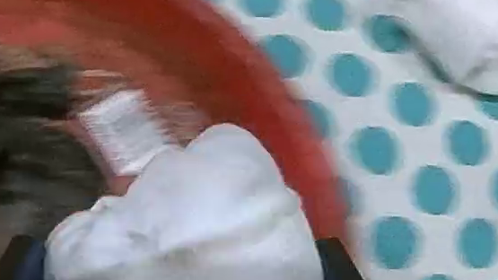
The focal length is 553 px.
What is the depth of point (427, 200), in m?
0.233
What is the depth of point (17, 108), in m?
0.236
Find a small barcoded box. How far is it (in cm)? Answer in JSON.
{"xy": [122, 126], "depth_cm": 21.6}
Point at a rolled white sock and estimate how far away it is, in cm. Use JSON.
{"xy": [185, 270], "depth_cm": 10.1}
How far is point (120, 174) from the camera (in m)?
0.216
